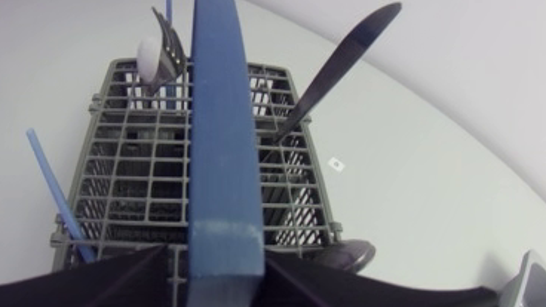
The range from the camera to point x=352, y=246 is 15.2 centimetres.
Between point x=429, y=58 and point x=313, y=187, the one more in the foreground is point x=313, y=187.
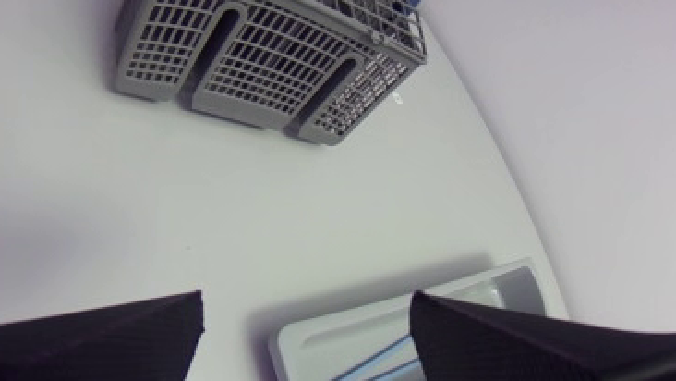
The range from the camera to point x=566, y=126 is 64.4 centimetres.
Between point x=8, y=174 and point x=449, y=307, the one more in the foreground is point x=449, y=307.
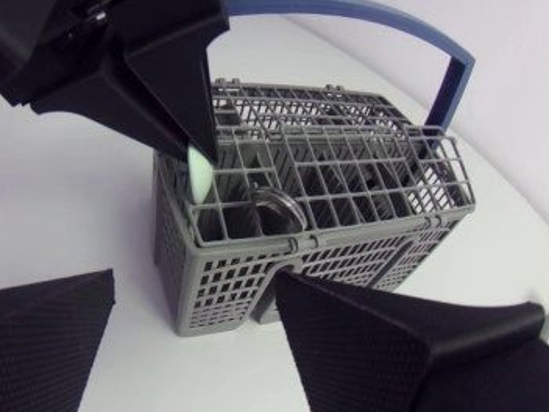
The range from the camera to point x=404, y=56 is 64.8 centimetres.
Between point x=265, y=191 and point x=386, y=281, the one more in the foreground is point x=265, y=191.
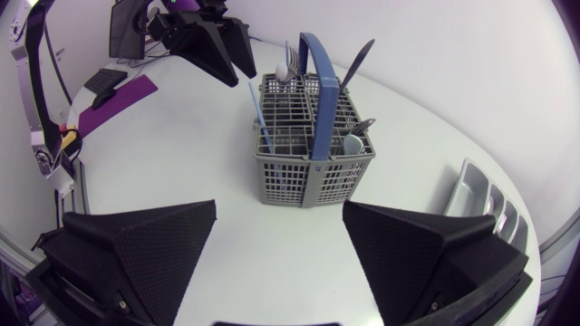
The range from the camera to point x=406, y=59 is 51.9 centimetres.
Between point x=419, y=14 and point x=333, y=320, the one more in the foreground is point x=333, y=320.
